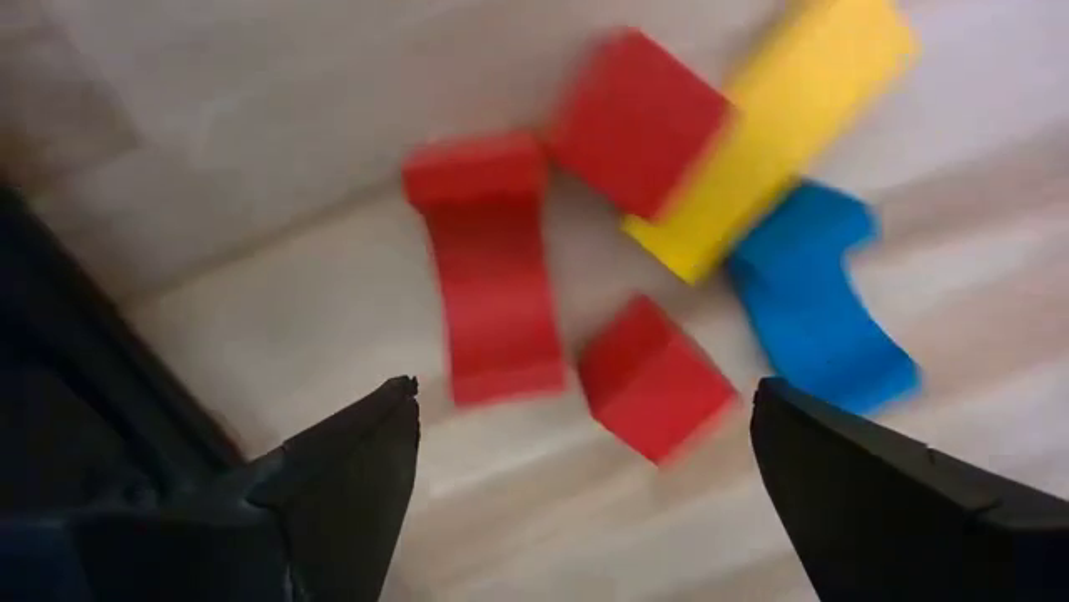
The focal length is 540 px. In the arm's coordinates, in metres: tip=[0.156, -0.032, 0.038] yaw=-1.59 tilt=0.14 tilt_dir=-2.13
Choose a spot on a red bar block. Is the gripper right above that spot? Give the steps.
Red bar block: at (473, 178)
Spot straight below the gripper: (569, 345)
Gap right in the image ~ -0.021 m
Gap up in the image ~ 0.041 m
Image right, in the arm's axes = (cos(yaw), sin(yaw)) = (cos(-1.59), sin(-1.59)) = (-0.019, -1.000)
Image up, in the arm's axes = (-sin(yaw), cos(yaw)) = (1.000, -0.019)
Move = gap right * image right + gap up * image up = -0.021 * (-0.019, -1.000) + 0.041 * (1.000, -0.019) = (0.041, 0.020) m
New position = tip + move = (0.156, -0.032) + (0.041, 0.020) = (0.197, -0.012) m
Length of the move = sqrt(0.041**2 + 0.020**2) = 0.046 m
Lined up (within 0.02 m)? 0.046 >= 0.02, so no
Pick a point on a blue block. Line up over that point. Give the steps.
Blue block: at (832, 352)
Spot straight below the gripper: (569, 345)
Gap right in the image ~ 0.075 m
Gap up in the image ~ -0.012 m
Image right, in the arm's axes = (cos(yaw), sin(yaw)) = (cos(-1.59), sin(-1.59)) = (-0.019, -1.000)
Image up, in the arm's axes = (-sin(yaw), cos(yaw)) = (1.000, -0.019)
Move = gap right * image right + gap up * image up = 0.075 * (-0.019, -1.000) + (-0.012) * (1.000, -0.019) = (-0.013, -0.075) m
New position = tip + move = (0.156, -0.032) + (-0.013, -0.075) = (0.143, -0.107) m
Length of the move = sqrt((-0.013)**2 + (-0.075)**2) = 0.076 m
Lined up before the move (within 0.02 m)? 0.076 >= 0.02, so no
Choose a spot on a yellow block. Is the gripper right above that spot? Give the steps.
Yellow block: at (837, 52)
Spot straight below the gripper: (569, 345)
Gap right in the image ~ 0.061 m
Gap up in the image ~ 0.064 m
Image right, in the arm's axes = (cos(yaw), sin(yaw)) = (cos(-1.59), sin(-1.59)) = (-0.019, -1.000)
Image up, in the arm's axes = (-sin(yaw), cos(yaw)) = (1.000, -0.019)
Move = gap right * image right + gap up * image up = 0.061 * (-0.019, -1.000) + 0.064 * (1.000, -0.019) = (0.063, -0.062) m
New position = tip + move = (0.156, -0.032) + (0.063, -0.062) = (0.219, -0.094) m
Length of the move = sqrt(0.063**2 + (-0.062)**2) = 0.088 m
Lined up (within 0.02 m)? 0.088 >= 0.02, so no
